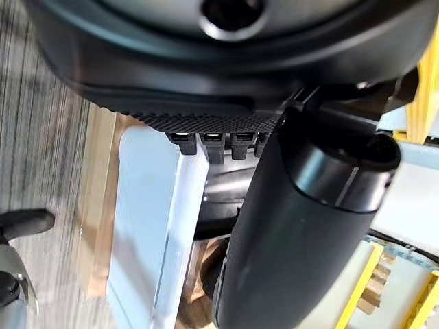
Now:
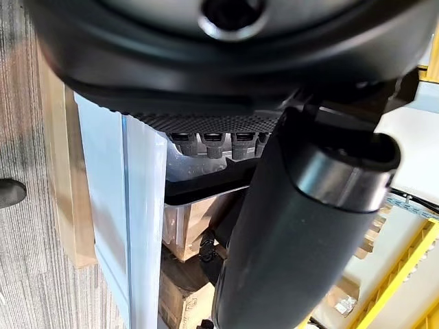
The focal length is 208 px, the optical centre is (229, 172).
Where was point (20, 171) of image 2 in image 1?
[54, 203]
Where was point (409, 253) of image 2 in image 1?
[417, 309]
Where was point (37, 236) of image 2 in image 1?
[53, 264]
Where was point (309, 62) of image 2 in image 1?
on the gripper
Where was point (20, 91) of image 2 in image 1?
[69, 136]
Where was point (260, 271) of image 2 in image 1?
on the gripper
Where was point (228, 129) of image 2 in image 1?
on the gripper
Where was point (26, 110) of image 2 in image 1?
[71, 151]
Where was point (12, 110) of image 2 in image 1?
[59, 151]
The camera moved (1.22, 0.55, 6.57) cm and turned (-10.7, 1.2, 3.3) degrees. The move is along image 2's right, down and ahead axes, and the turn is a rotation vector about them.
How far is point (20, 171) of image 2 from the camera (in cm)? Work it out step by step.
Same point in image 1: (54, 203)
Lens distortion: small
Without the rotation = (54, 203) rotated by (10.7, -1.2, -3.3) degrees = (50, 174)
Shift in x = 50 - 20 = 30 px
Pixels from centre = 50 - 229 = -179 px
Depth = (focal length * move right - pixels from centre * move ahead) / shift = (208 * 1.22 - (-179) * 6.57) / 30 = (253.76 - (-1176.03)) / 30 = 1429.79 / 30 = 47.7 cm
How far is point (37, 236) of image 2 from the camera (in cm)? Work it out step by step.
Same point in image 1: (53, 264)
Lens distortion: small
Without the rotation = (53, 264) rotated by (10.7, -1.2, -3.3) degrees = (62, 231)
Shift in x = 62 - 37 = 25 px
Pixels from centre = 62 - 229 = -167 px
Depth = (focal length * move right - pixels from centre * move ahead) / shift = (208 * 1.22 - (-167) * 6.57) / 25 = (253.76 - (-1097.19)) / 25 = 1350.95 / 25 = 54.0 cm
